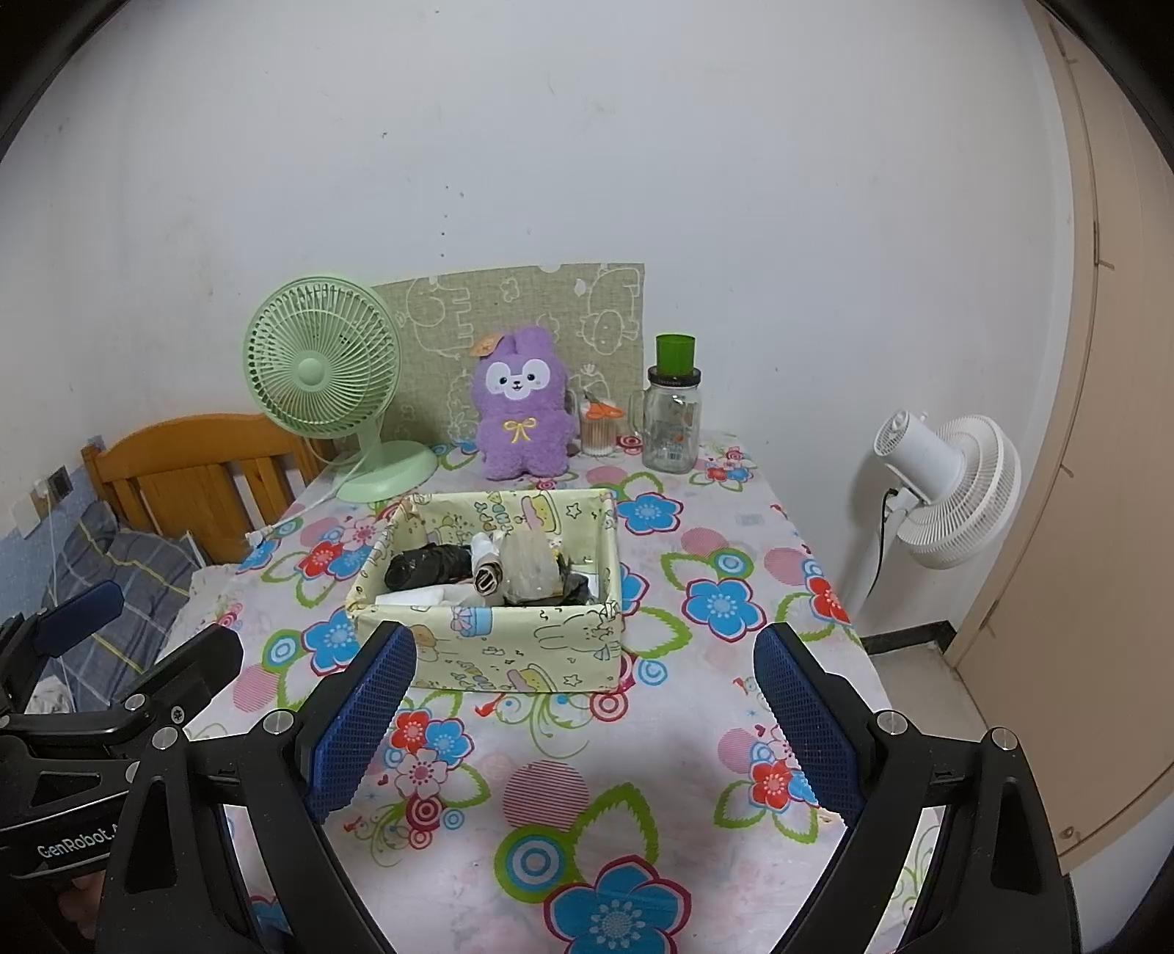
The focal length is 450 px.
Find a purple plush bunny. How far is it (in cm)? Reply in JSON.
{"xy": [519, 385], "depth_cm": 60.7}
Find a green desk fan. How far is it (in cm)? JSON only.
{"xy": [320, 343], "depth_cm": 43.6}
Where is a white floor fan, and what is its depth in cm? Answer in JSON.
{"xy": [960, 475], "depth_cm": 55.3}
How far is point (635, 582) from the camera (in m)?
0.444
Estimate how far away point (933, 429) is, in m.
0.731
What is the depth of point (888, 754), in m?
0.058
